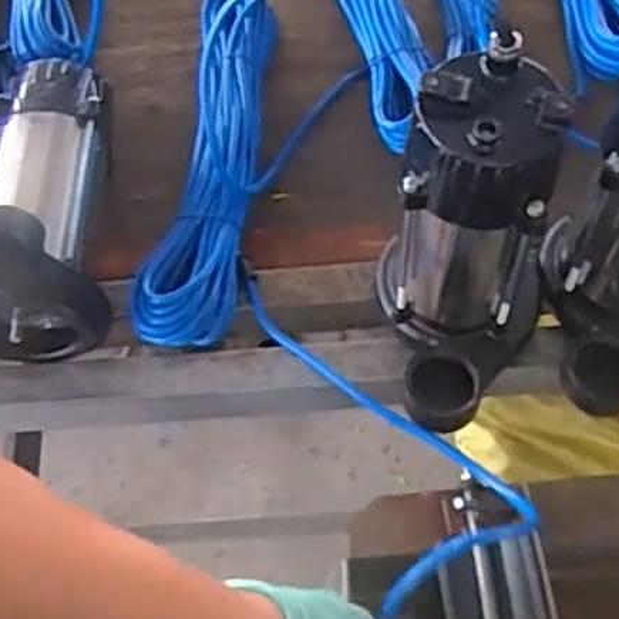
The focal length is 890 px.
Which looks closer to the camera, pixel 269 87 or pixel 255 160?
pixel 255 160

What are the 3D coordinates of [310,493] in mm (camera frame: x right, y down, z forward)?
(1, 287, 1442)

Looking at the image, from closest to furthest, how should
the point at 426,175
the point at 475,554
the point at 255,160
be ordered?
the point at 426,175 → the point at 475,554 → the point at 255,160

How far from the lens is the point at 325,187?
75.3cm

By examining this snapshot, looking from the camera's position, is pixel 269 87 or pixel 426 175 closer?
pixel 426 175

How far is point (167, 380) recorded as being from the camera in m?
0.667

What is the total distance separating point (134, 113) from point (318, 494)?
81.1 cm

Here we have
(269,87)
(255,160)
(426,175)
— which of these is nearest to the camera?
(426,175)

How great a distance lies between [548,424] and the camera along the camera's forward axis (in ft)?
4.441

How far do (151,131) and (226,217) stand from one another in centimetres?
15.7

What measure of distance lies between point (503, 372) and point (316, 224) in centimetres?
19.2

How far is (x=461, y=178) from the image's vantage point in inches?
19.51

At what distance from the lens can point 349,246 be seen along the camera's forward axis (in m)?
0.728

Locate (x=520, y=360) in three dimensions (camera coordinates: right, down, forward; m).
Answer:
(0.157, 0.037, 0.679)

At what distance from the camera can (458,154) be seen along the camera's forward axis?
48.8 centimetres

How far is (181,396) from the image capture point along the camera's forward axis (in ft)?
2.198

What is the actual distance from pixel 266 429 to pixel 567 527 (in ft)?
2.792

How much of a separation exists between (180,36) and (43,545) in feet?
1.790

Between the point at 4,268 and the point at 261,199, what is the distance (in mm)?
246

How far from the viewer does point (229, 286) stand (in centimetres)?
68.8

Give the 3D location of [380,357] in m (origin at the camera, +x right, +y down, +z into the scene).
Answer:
(0.053, 0.035, 0.676)

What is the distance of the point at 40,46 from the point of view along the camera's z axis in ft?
2.488
